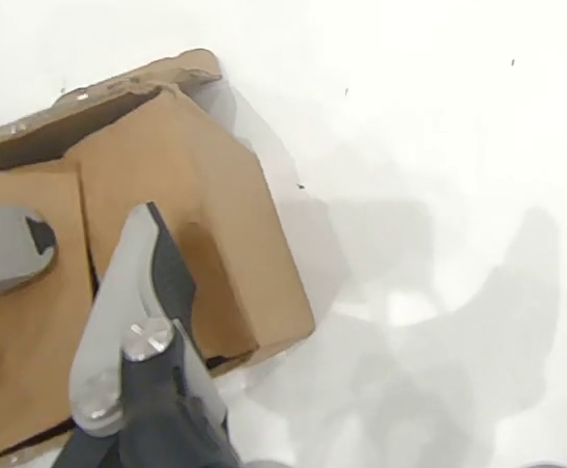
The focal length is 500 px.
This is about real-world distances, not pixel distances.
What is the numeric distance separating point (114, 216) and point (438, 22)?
0.163m

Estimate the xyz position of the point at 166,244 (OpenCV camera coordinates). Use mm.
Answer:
(-23, 2, 110)

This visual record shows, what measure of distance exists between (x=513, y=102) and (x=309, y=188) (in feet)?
0.321

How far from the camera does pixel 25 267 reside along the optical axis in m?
0.147

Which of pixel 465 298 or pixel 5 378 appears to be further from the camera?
pixel 465 298

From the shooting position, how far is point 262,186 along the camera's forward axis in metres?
0.204

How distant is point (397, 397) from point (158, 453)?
0.138 meters

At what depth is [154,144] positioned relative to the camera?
141mm

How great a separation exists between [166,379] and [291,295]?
104mm

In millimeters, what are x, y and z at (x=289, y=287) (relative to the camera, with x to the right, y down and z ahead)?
(4, 19, 186)

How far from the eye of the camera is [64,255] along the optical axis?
6.10 inches

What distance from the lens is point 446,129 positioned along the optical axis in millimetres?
205

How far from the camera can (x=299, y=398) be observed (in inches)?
7.96

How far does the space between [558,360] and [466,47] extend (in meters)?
0.140

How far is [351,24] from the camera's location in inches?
8.72

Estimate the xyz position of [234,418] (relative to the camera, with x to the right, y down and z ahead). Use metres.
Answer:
(-0.016, 0.070, 0.206)

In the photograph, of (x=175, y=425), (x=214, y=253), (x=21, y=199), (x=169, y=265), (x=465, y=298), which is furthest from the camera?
(x=465, y=298)

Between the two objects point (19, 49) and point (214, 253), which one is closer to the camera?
point (214, 253)

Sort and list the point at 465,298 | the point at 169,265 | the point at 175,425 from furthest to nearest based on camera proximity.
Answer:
the point at 465,298, the point at 169,265, the point at 175,425

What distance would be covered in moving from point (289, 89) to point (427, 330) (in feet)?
0.392

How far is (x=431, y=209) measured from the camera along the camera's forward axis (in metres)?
0.202

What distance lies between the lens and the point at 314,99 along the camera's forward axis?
0.720ft
